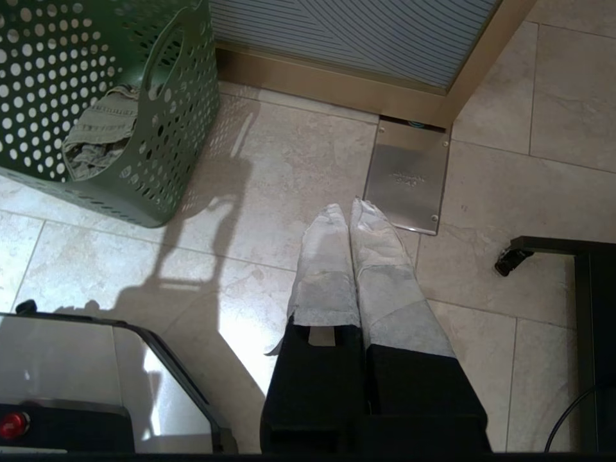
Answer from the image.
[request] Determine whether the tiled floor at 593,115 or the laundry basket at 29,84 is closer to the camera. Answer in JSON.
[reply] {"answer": "laundry basket"}
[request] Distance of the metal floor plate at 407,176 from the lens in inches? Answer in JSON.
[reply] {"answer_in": 32.7}
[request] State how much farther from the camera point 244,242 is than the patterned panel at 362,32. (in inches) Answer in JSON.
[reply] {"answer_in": 5.2}
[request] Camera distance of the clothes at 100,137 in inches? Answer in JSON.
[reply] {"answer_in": 28.5}
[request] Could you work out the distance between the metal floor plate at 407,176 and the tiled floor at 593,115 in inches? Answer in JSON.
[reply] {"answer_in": 17.4}
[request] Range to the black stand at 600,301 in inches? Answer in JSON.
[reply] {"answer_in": 26.6}
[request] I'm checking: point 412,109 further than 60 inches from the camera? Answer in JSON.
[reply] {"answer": false}
